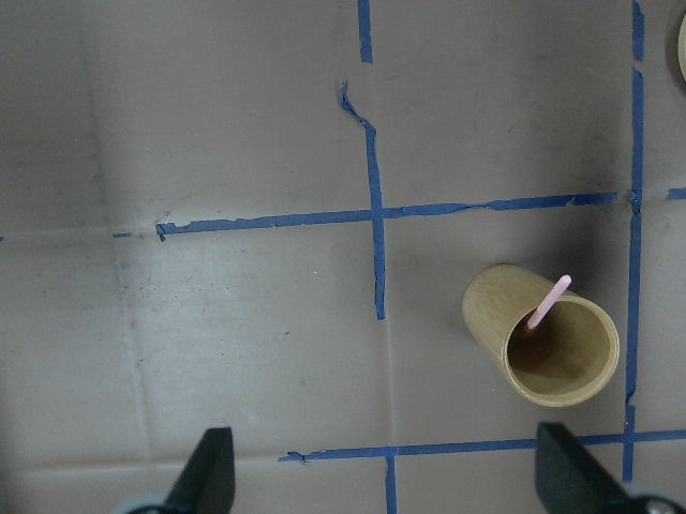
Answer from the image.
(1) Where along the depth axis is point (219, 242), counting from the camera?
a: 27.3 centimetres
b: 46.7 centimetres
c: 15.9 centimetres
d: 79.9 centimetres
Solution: b
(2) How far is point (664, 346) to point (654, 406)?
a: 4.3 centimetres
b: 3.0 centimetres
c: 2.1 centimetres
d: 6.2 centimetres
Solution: d
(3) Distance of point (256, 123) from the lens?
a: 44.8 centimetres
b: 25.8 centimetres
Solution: a
